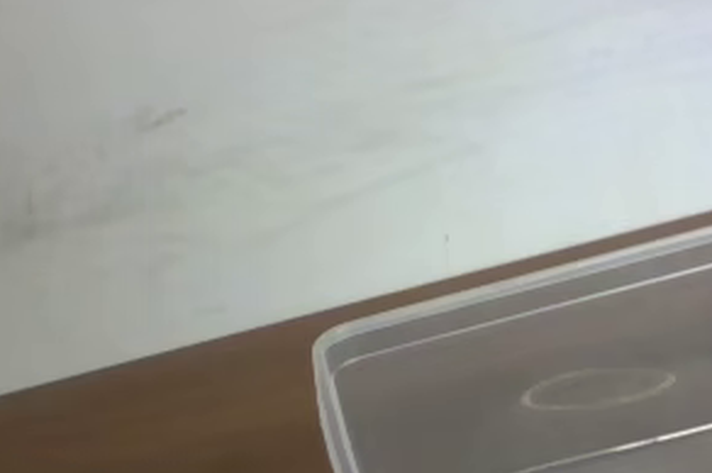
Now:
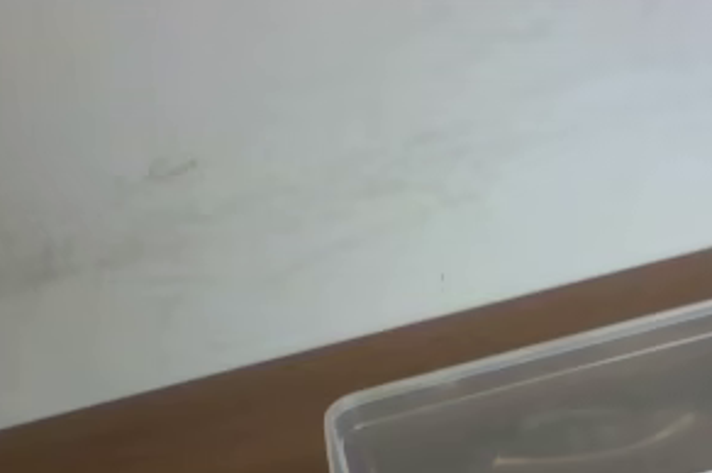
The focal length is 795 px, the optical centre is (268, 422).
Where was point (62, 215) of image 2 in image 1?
[41, 169]
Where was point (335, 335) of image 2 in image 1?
[331, 299]
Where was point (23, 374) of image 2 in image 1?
[3, 341]
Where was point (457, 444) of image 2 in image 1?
[458, 385]
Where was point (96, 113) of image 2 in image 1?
[76, 58]
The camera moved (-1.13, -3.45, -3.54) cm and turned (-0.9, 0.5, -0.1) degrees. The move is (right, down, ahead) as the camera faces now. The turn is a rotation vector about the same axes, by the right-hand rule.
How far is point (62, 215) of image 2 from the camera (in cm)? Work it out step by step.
Same point in image 1: (41, 169)
Lens distortion: small
Corrected for the turn = (41, 169) rotated by (0.9, -0.5, 0.1) degrees = (33, 154)
Disparity in y = 154 − 215 = -61 px
Pixels from centre = 154 − 422 = -268 px
Depth = (focal length × move down − pixels from centre × move ahead) ÷ disparity = (795 × (-3.45) − (-268) × (-3.54)) ÷ (-61) = (-2742.75 − 948.72) ÷ (-61) = -3691.47 ÷ (-61) = 60.5 cm
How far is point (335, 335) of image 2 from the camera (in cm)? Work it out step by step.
Same point in image 1: (331, 299)
Lens distortion: small
Corrected for the turn = (331, 299) rotated by (0.9, -0.5, 0.1) degrees = (324, 286)
Disparity in y = 286 − 335 = -49 px
Pixels from centre = 286 − 422 = -136 px
Depth = (focal length × move down − pixels from centre × move ahead) ÷ disparity = (795 × (-3.45) − (-136) × (-3.54)) ÷ (-49) = (-2742.75 − 481.44) ÷ (-49) = -3224.19 ÷ (-49) = 65.8 cm
